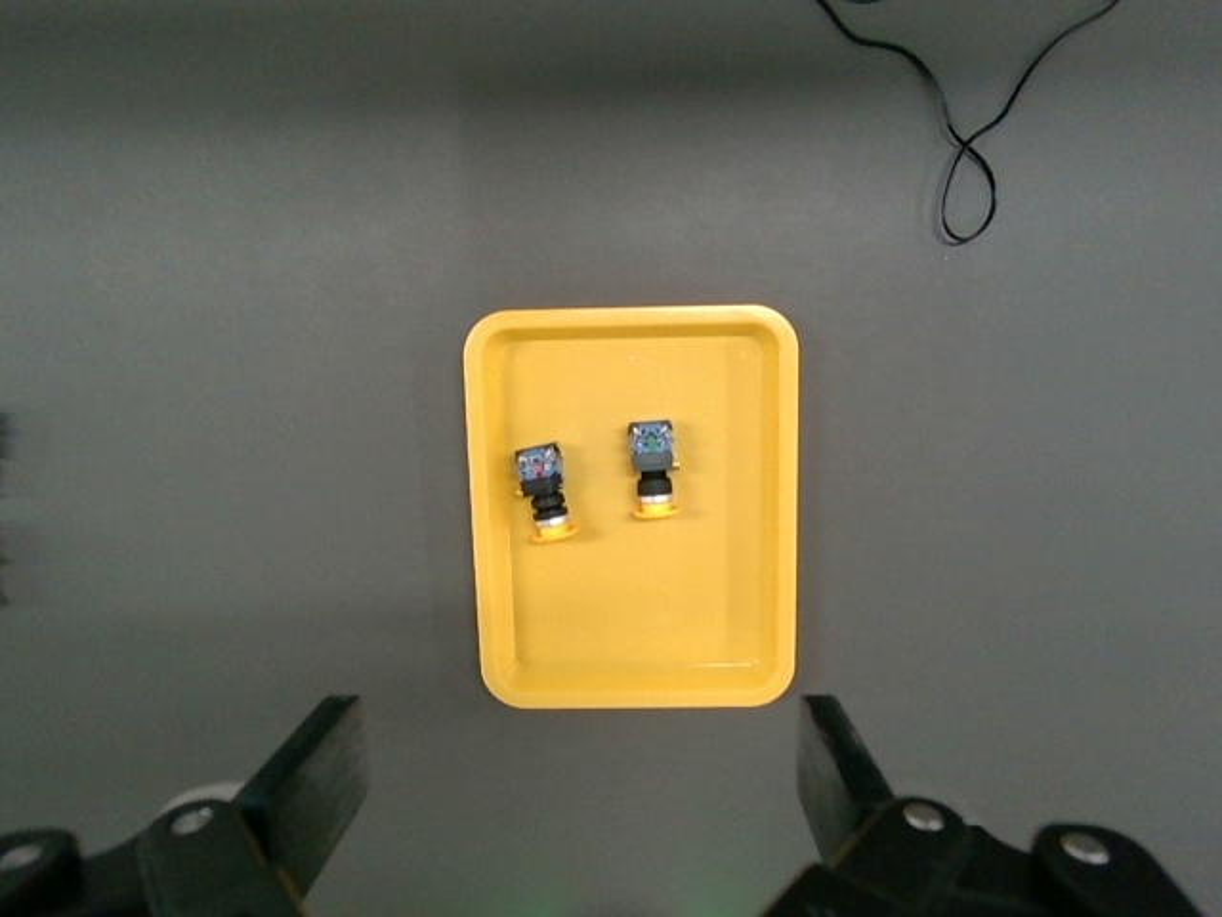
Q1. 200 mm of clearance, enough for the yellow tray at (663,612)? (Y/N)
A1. N

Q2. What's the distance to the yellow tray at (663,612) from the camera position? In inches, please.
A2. 25.3 in

